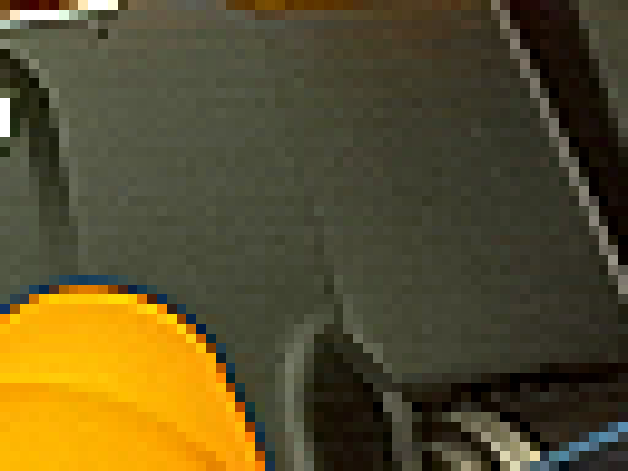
Q1. How far off is pixel (x=289, y=289) from whoever took this picture? Round it.
A1. Around 0.46 metres.

Q2. What's the z-distance of pixel (x=505, y=161) from the camera? Round it.
A2. It's about 0.57 metres away.

Q3. Depth reading at pixel (x=544, y=269)? Round it.
A3. Approximately 0.54 metres.

Q4. Is distance camera to pixel (x=210, y=407) smaller than 0.2 metres? Reply YES or NO.
A4. YES.

Q5. depth of pixel (x=407, y=269)
Round it.
A5. Roughly 0.51 metres.

Q6. Work out how far pixel (x=171, y=161) is from pixel (x=289, y=289). Round it.
A6. Straight line: 0.09 metres.

